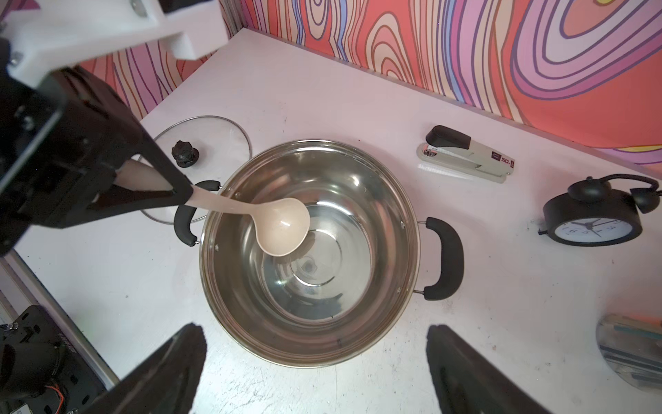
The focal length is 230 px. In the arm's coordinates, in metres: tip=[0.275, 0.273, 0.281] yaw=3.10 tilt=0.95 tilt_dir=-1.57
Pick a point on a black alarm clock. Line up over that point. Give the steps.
Black alarm clock: at (591, 216)
Where the gripper would land: (330, 337)
Error right in the image ≈ 0.341 m
Error up in the image ≈ 0.132 m
Image right, in the arm's axes = (cos(yaw), sin(yaw)) = (cos(3.10), sin(3.10)) = (-0.999, 0.042)
Image up, in the arm's axes = (-sin(yaw), cos(yaw)) = (-0.042, -0.999)
Move = error right * image right + error up * image up = 0.341 * (-0.999, 0.042) + 0.132 * (-0.042, -0.999) = (-0.346, -0.118) m
Goal = tip + move = (0.275, 0.273) + (-0.346, -0.118) = (-0.071, 0.155) m
Length of the move = sqrt((-0.346)^2 + (-0.118)^2) = 0.366 m
Lined up before the move (within 0.02 m)? 0.366 >= 0.02, so no
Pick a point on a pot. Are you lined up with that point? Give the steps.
Pot: at (309, 306)
Where the gripper would land: (330, 337)
Error right in the image ≈ -0.034 m
Error up in the image ≈ 0.039 m
Image right, in the arm's axes = (cos(yaw), sin(yaw)) = (cos(3.10), sin(3.10)) = (-0.999, 0.042)
Image up, in the arm's axes = (-sin(yaw), cos(yaw)) = (-0.042, -0.999)
Move = error right * image right + error up * image up = -0.034 * (-0.999, 0.042) + 0.039 * (-0.042, -0.999) = (0.032, -0.040) m
Goal = tip + move = (0.275, 0.273) + (0.032, -0.040) = (0.307, 0.233) m
Length of the move = sqrt(0.032^2 + (-0.040)^2) = 0.051 m
Lined up (within 0.02 m)? 0.051 >= 0.02, so no
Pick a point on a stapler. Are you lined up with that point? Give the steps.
Stapler: at (449, 148)
Where the gripper would land: (330, 337)
Error right in the image ≈ 0.211 m
Error up in the image ≈ 0.273 m
Image right, in the arm's axes = (cos(yaw), sin(yaw)) = (cos(3.10), sin(3.10)) = (-0.999, 0.042)
Image up, in the arm's axes = (-sin(yaw), cos(yaw)) = (-0.042, -0.999)
Move = error right * image right + error up * image up = 0.211 * (-0.999, 0.042) + 0.273 * (-0.042, -0.999) = (-0.222, -0.264) m
Goal = tip + move = (0.275, 0.273) + (-0.222, -0.264) = (0.053, 0.009) m
Length of the move = sqrt((-0.222)^2 + (-0.264)^2) = 0.345 m
Lined up (within 0.02 m)? 0.345 >= 0.02, so no
